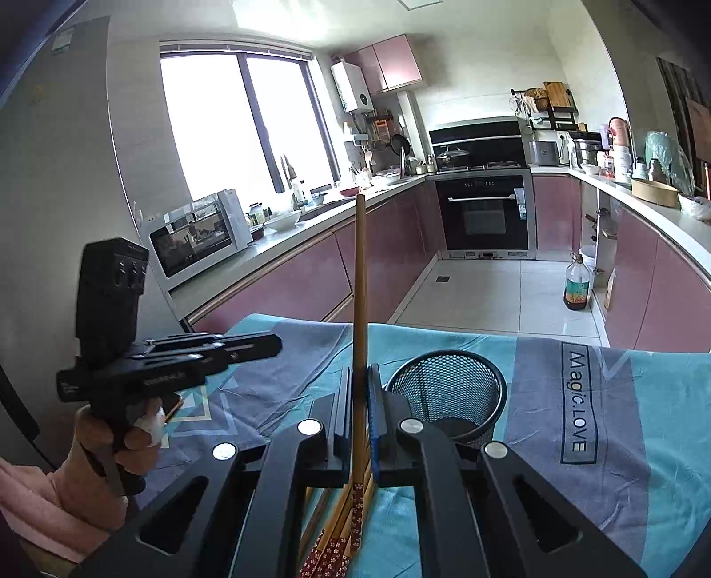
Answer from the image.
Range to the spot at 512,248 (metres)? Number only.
2.00

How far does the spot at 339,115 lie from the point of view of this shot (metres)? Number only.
1.95

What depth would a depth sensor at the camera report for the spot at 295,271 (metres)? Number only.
0.96

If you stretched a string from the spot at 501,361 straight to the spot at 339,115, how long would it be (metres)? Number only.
2.43

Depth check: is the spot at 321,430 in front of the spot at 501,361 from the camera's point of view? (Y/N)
Y

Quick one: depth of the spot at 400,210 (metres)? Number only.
1.73

